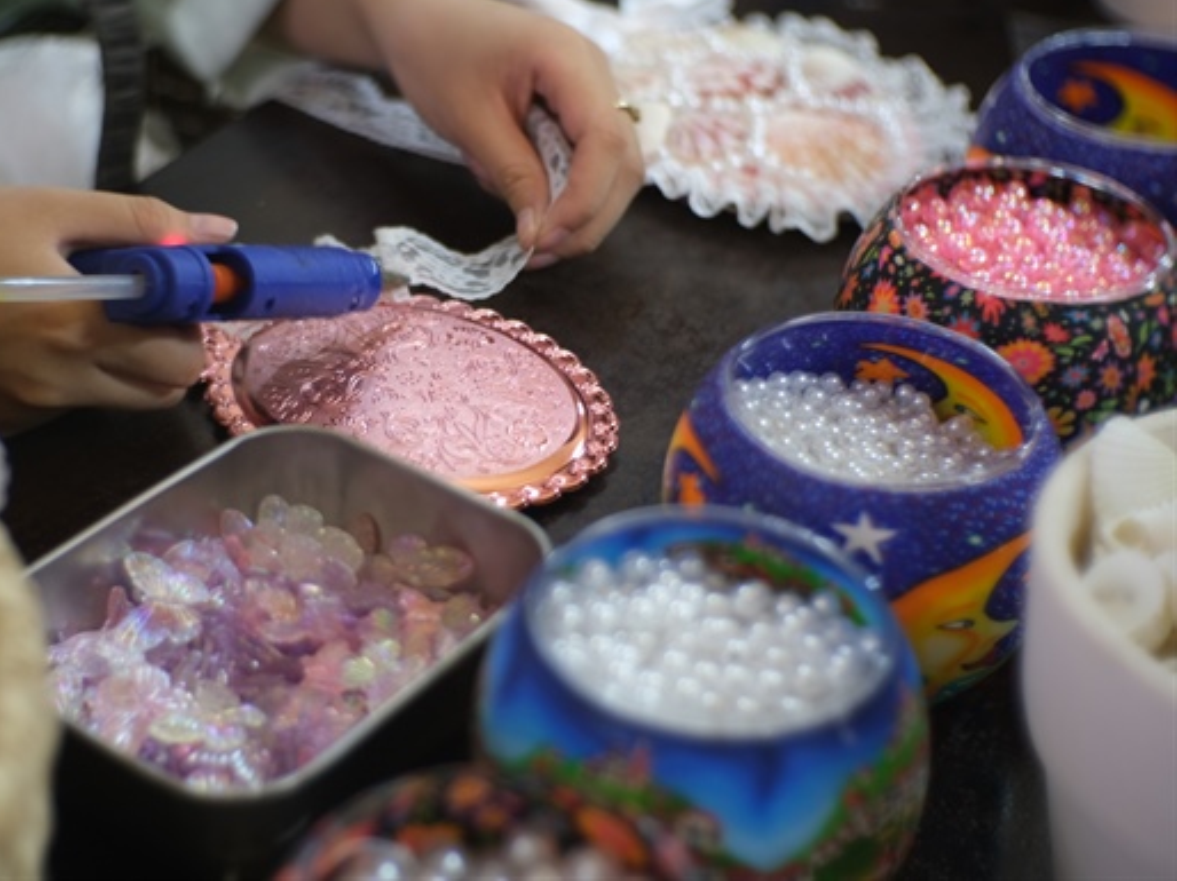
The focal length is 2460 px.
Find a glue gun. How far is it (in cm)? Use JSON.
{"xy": [188, 282], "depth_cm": 61.2}
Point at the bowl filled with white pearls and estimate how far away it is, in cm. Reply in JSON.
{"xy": [882, 467], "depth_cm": 57.8}
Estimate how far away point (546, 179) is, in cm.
75.4
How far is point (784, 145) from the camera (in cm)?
80.3
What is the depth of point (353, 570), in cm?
58.1
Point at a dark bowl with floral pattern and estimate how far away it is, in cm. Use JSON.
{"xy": [1045, 305], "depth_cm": 60.5}
